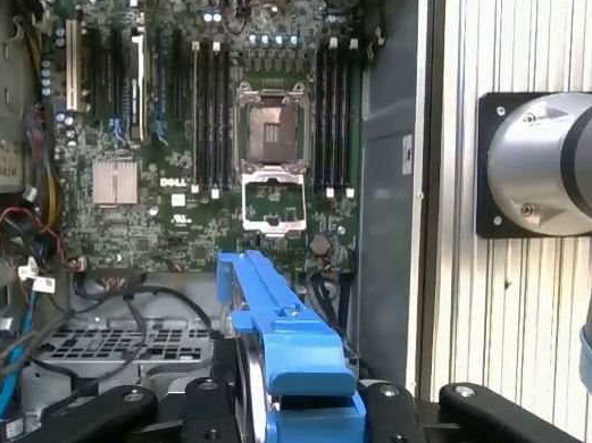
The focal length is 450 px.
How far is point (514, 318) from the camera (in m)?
0.508
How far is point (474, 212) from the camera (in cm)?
49.7
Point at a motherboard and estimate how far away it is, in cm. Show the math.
Position in the image: (205, 102)
Endpoints: (52, 119), (358, 119)
Apparent size = 358 - 52 = 306 px
Real size ≈ 30.8 cm
Depth = focal length * real size / apparent size = 450 * 30.8 / 306 = 45.3 cm
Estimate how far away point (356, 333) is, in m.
0.478
